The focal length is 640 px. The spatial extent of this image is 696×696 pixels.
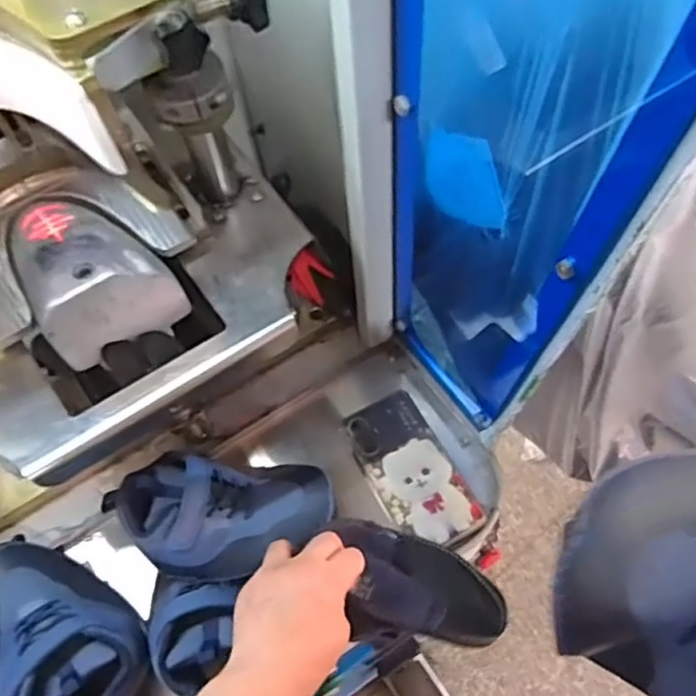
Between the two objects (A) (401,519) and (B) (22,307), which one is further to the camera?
(A) (401,519)

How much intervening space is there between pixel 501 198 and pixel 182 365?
0.246 m

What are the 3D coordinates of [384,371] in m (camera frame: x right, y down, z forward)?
(0.044, 0.031, 0.735)

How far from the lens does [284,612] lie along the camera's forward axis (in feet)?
1.337

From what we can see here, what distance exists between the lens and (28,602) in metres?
0.537

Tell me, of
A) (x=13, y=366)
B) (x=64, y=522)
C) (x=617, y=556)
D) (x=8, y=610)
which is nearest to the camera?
(x=617, y=556)

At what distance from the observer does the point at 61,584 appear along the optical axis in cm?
54.7

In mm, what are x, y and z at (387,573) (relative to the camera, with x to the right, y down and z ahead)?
(34, 195, 520)

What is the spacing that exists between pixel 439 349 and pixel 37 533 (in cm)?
41.6

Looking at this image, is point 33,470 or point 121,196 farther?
point 121,196

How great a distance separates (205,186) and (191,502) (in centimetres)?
25.1

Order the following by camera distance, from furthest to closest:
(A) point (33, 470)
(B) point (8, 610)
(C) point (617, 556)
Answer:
(B) point (8, 610)
(A) point (33, 470)
(C) point (617, 556)

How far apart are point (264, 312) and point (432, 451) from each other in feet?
0.717

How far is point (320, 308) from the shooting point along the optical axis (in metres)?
0.689

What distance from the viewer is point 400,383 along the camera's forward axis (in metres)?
0.729

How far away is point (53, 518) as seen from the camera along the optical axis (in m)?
0.616

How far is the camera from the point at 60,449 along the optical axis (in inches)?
17.50

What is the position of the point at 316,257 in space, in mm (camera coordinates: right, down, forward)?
(-28, -84, 681)

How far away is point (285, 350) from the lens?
2.275ft

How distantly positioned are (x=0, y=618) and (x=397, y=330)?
1.426ft

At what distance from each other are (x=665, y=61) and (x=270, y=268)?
319mm

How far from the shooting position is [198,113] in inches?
18.45

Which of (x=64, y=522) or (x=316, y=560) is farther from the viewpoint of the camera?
(x=64, y=522)
